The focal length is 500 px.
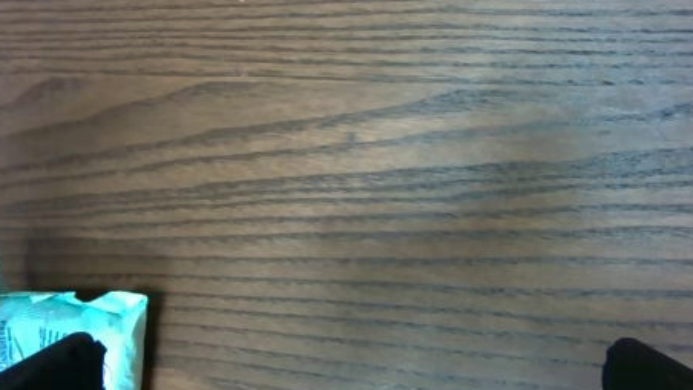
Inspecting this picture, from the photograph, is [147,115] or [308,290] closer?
[308,290]

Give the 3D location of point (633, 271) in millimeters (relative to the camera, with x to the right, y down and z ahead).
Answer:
(89, 24, 151)

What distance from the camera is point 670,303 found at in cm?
14.8

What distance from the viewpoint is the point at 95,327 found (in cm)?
19.3

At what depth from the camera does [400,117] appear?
173 mm

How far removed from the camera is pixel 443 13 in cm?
16.6

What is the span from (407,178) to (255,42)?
0.259 feet

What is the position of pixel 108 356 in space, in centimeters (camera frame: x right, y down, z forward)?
(-9.0, 6.1, 19.3)

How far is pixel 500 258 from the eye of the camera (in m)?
0.16

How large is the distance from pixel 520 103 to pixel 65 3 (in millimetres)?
200

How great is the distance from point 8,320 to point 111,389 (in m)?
0.05

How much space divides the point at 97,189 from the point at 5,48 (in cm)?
8.5

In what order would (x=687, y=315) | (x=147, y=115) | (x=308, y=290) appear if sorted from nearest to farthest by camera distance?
1. (x=687, y=315)
2. (x=308, y=290)
3. (x=147, y=115)

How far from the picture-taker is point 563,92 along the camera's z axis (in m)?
0.15

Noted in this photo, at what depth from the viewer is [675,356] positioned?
0.15 metres

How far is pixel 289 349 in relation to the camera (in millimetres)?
193

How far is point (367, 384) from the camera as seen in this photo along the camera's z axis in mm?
183

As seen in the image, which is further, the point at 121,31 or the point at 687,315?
the point at 121,31

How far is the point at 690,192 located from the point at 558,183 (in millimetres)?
38

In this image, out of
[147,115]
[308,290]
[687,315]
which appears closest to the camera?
[687,315]

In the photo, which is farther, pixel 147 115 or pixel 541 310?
pixel 147 115

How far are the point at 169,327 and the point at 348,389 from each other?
0.08m

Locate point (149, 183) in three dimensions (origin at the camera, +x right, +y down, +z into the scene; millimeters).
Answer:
(-82, -5, 211)
